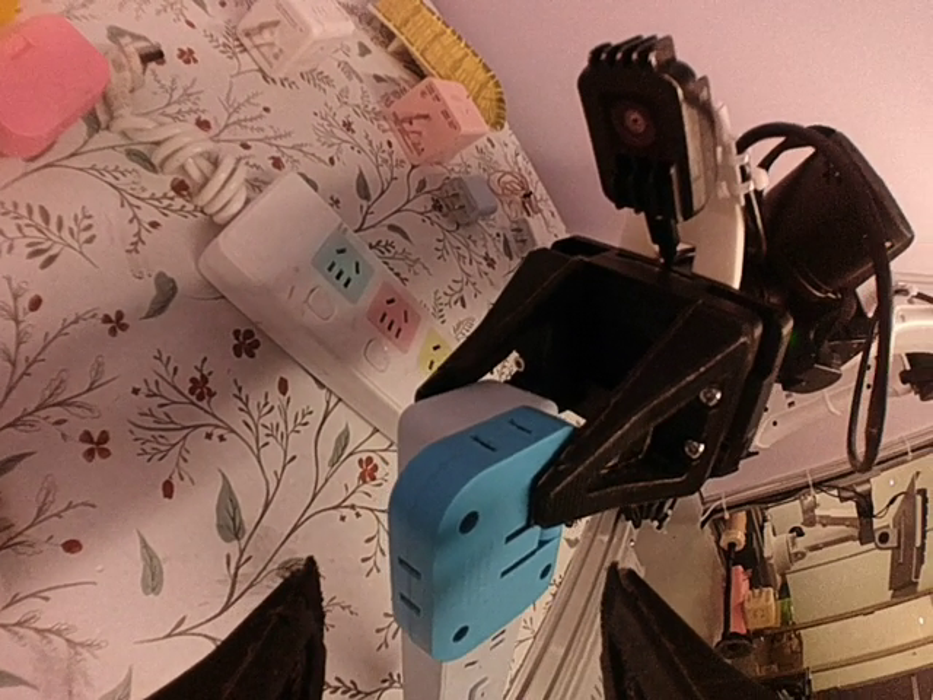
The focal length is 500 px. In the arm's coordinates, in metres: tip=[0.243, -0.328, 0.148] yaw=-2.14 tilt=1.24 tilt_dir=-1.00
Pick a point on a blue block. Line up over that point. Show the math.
Blue block: at (471, 557)
Where the gripper would land: (403, 597)
Gap right in the picture ≈ 0.012 m
Gap up in the picture ≈ 0.010 m
Picture right, in the arm's axes = (cos(yaw), sin(yaw)) = (cos(-2.14), sin(-2.14)) = (-0.539, -0.842)
Picture up, in the arm's axes = (-sin(yaw), cos(yaw)) = (0.842, -0.539)
Move = gap right × picture right + gap up × picture up = 0.012 × (-0.539, -0.842) + 0.010 × (0.842, -0.539) = (0.002, -0.015) m
Goal = tip + move = (0.243, -0.328) + (0.002, -0.015) = (0.245, -0.343) m
Distance to move = √(0.002² + (-0.015)²) = 0.015 m
Lined up before the move (within 0.02 m)? 0.015 < 0.02, so yes
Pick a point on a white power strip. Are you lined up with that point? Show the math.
White power strip: at (286, 261)
Where the gripper would land: (403, 597)
Gap right in the picture ≈ -0.005 m
Gap up in the picture ≈ 0.155 m
Picture right, in the arm's axes = (cos(yaw), sin(yaw)) = (cos(-2.14), sin(-2.14)) = (-0.539, -0.842)
Picture up, in the arm's axes = (-sin(yaw), cos(yaw)) = (0.842, -0.539)
Move = gap right × picture right + gap up × picture up = -0.005 × (-0.539, -0.842) + 0.155 × (0.842, -0.539) = (0.133, -0.079) m
Goal = tip + move = (0.243, -0.328) + (0.133, -0.079) = (0.376, -0.407) m
Distance to move = √(0.133² + (-0.079)²) = 0.155 m
Lined up (within 0.02 m)? 0.155 ≥ 0.02, so no
